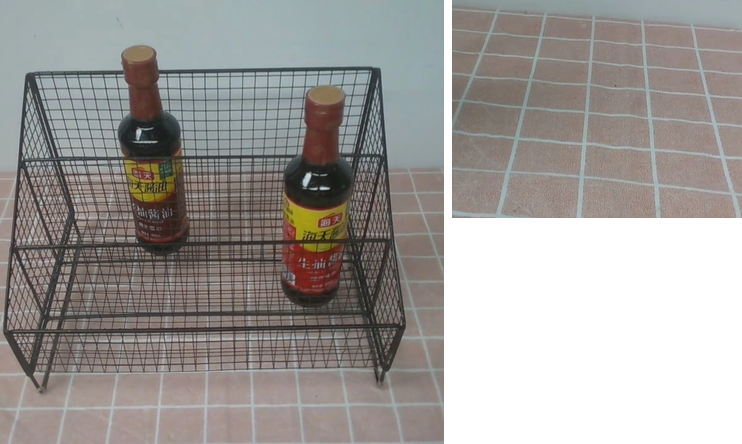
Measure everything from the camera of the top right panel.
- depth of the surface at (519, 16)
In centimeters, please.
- 59 cm
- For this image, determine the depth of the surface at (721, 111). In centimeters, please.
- 47 cm
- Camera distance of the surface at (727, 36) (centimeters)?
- 59 cm
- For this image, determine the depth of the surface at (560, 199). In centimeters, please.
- 37 cm
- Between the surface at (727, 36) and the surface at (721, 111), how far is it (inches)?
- 6 in
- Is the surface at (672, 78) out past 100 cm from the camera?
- No
